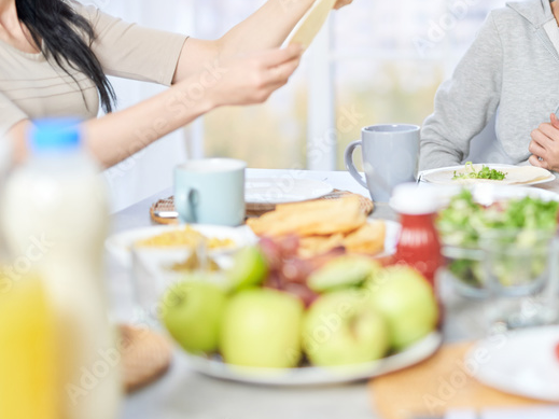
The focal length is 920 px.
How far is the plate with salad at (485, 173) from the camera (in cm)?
178.6
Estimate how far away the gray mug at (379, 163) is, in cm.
155.0
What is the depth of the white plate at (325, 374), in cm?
84.3
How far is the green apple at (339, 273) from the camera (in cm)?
92.1
